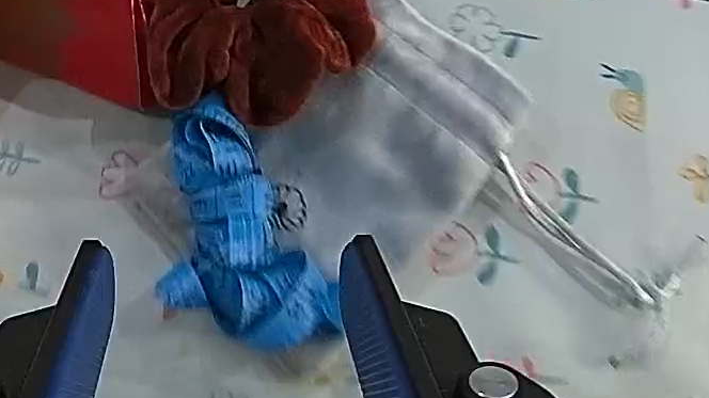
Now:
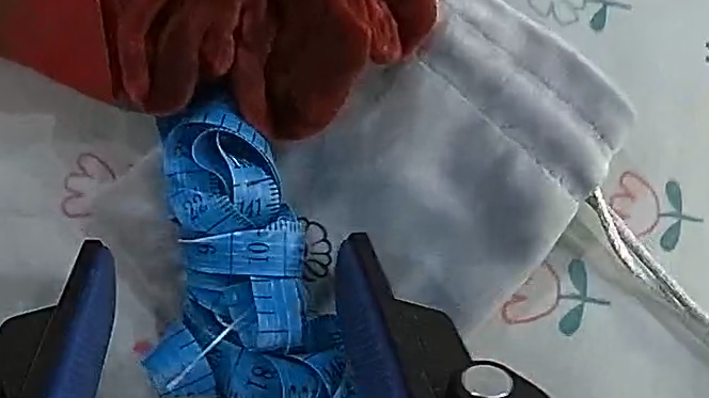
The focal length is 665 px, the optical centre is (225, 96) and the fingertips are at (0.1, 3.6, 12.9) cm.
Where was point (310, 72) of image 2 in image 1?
[280, 77]
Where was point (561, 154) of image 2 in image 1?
[471, 128]
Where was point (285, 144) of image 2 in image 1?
[264, 129]
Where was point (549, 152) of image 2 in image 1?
[462, 127]
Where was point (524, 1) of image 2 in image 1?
[451, 34]
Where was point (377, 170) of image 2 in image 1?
[335, 147]
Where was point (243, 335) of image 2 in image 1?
[225, 260]
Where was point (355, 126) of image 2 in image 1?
[315, 114]
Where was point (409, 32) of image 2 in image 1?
[355, 49]
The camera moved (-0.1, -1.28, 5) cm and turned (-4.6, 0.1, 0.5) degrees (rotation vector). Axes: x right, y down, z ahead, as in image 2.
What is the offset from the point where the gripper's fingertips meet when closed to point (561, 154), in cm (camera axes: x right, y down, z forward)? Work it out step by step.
In image 1: (471, 128)
Lens distortion: too large to triangulate
Depth ~ 11.8 cm
Right of the camera ~ 6.6 cm
Down from the camera ~ 1.1 cm
Offset = (right, down, depth) - fingertips = (6.6, 1.1, 11.8) - (0.1, 3.6, 12.9) = (6.5, -2.5, -1.1) cm
Would closing now pinch that exact spot? no
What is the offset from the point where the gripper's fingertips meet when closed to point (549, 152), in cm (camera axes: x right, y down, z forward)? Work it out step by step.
In image 1: (462, 127)
Lens distortion: too large to triangulate
Depth ~ 11.9 cm
Right of the camera ~ 6.4 cm
Down from the camera ~ 1.1 cm
Offset = (right, down, depth) - fingertips = (6.4, 1.1, 11.9) - (0.1, 3.6, 12.9) = (6.3, -2.5, -1.0) cm
Would closing now pinch that exact spot? no
